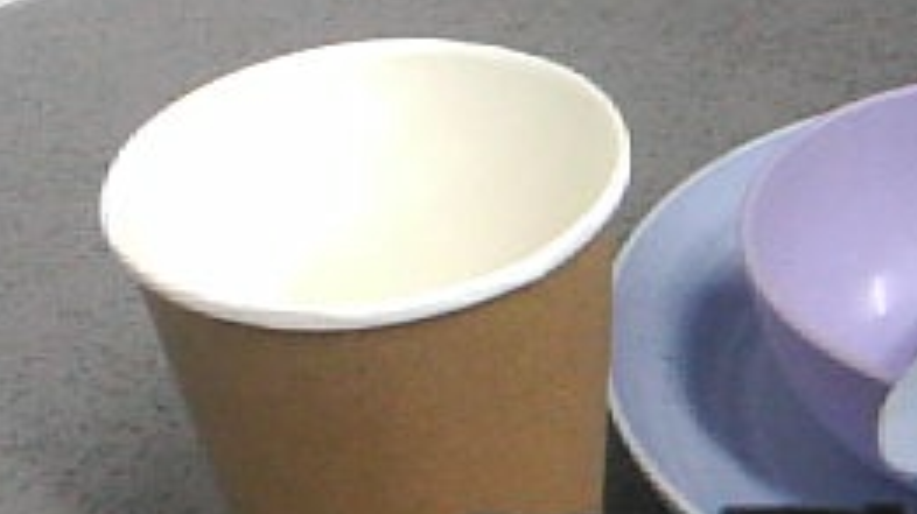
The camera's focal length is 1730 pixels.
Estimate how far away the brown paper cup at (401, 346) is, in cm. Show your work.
Real size ≈ 7.6 cm
Edges: (197, 430), (611, 260)
Apparent size = √((611 - 197)² + (430 - 260)²) = 448 px
Distance = focal length · real size / apparent size = 1730 · 7.6 / 448 = 29.3 cm
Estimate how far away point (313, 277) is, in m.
0.340
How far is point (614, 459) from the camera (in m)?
0.419
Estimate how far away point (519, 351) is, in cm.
28.0
